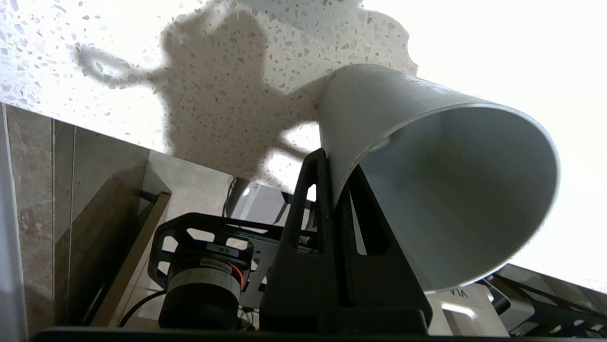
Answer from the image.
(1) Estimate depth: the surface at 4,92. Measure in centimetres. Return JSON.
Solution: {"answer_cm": 19.7}
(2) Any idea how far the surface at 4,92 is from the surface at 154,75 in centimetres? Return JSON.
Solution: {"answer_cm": 9.8}
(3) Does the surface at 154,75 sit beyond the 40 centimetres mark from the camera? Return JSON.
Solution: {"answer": false}
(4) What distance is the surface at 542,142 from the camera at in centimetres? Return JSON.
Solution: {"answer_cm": 11.0}
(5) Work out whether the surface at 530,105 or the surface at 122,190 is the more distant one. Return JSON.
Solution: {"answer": "surface at 122,190"}
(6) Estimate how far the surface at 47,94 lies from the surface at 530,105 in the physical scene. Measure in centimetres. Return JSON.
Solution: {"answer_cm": 32.9}
